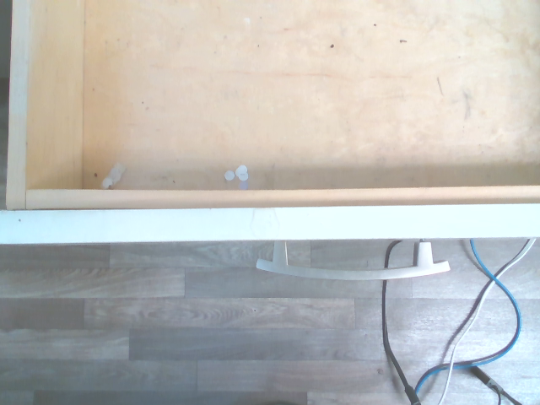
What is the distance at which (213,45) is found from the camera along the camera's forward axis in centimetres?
42.4

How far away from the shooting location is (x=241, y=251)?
1114mm

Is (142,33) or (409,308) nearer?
(142,33)

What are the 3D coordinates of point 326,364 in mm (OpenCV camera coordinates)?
(117, 354, 1095)

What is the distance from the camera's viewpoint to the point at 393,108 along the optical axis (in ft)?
1.38

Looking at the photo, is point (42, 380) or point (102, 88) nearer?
point (102, 88)

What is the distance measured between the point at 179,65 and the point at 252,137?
0.280 feet

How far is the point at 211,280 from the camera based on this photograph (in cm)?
111.2

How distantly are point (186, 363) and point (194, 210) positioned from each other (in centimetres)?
87.1

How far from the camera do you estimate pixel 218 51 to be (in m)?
0.42

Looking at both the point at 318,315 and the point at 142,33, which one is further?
the point at 318,315

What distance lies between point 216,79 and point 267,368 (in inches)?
32.27

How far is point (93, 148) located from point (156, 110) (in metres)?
0.06

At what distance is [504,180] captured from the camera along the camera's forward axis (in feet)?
1.37

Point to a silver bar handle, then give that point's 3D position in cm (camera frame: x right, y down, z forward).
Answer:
(352, 274), at (5.9, 5.6, 37.2)

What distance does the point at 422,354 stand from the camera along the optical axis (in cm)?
109.1

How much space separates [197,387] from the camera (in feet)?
3.61

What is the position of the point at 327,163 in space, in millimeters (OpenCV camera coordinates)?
(46, -28, 418)
